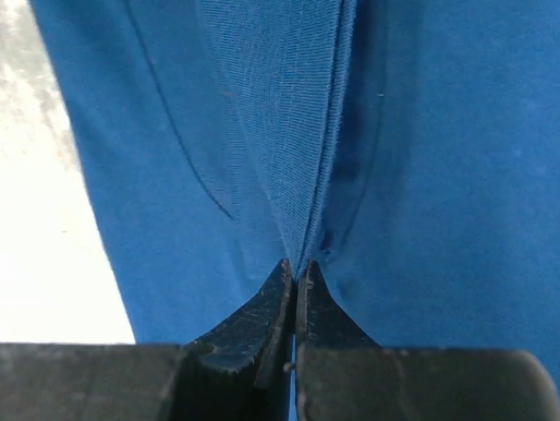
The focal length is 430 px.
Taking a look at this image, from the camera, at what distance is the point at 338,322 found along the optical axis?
0.089 m

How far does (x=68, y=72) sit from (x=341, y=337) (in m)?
0.189

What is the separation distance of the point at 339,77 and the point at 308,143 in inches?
0.96

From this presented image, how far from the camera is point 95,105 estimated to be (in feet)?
0.674

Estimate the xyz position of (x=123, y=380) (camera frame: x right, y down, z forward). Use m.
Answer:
(-0.012, 0.013, 0.033)

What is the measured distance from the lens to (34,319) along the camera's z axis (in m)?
0.268

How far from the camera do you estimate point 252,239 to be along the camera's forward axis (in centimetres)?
18.3

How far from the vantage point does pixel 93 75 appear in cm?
20.2

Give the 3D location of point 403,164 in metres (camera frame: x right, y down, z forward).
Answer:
(0.048, -0.018, 0.162)

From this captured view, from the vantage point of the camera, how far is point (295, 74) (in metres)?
0.150

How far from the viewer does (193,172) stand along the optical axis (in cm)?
19.6

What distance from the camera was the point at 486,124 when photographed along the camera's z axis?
14.8cm

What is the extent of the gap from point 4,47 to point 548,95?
0.250m

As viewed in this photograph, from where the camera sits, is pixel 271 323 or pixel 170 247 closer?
pixel 271 323

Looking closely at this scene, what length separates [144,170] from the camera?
205 mm

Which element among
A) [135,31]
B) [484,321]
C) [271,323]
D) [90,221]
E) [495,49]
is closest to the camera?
[271,323]

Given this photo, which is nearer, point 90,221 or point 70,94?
point 70,94

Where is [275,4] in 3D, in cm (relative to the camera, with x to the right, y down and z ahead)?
(-0.2, -7.2, 15.0)

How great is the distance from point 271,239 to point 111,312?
0.121 metres

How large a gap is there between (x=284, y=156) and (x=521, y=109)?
3.34 inches

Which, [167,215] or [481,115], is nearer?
[481,115]

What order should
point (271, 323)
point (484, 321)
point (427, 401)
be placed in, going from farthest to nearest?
point (484, 321) > point (271, 323) > point (427, 401)

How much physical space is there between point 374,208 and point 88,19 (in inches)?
5.97
